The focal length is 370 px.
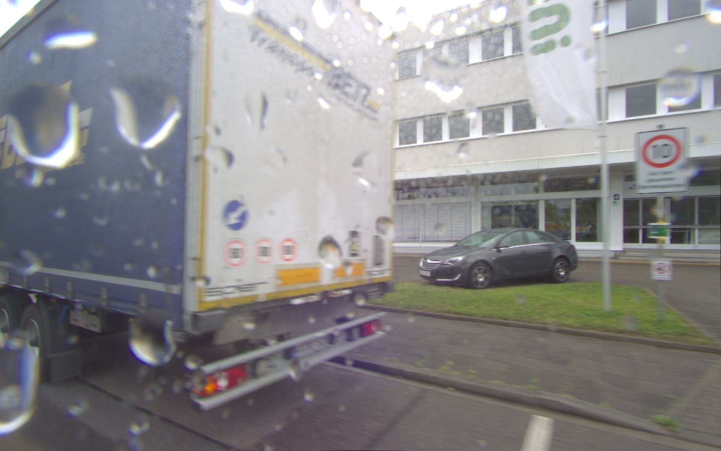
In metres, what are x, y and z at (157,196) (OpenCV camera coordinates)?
(-1.34, -0.23, 2.42)

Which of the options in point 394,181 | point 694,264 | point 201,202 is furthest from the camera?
point 694,264

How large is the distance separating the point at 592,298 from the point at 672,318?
173 centimetres

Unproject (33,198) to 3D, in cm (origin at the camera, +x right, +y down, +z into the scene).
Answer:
(-324, -32, 365)

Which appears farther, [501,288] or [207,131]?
[501,288]

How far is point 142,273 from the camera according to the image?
8.13 feet

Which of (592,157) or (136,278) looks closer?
(136,278)

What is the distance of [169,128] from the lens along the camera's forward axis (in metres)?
2.34

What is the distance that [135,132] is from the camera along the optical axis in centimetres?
257

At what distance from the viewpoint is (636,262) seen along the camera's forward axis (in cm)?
1425

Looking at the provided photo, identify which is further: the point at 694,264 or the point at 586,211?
the point at 586,211

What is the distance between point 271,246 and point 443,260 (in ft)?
22.5

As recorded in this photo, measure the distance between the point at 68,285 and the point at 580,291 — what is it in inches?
360

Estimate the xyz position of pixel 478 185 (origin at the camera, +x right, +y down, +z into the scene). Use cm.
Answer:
(600, -231, 1883)

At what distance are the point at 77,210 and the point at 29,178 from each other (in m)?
1.22

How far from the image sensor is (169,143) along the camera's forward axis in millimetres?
2346

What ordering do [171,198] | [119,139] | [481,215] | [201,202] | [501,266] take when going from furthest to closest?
[481,215] > [501,266] > [119,139] > [171,198] > [201,202]

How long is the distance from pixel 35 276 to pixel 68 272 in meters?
0.59

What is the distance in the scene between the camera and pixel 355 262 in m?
3.48

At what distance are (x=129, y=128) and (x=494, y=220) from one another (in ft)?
72.4

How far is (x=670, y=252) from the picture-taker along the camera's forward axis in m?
14.6

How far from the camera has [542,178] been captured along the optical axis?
1747 cm

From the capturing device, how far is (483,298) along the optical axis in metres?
7.44
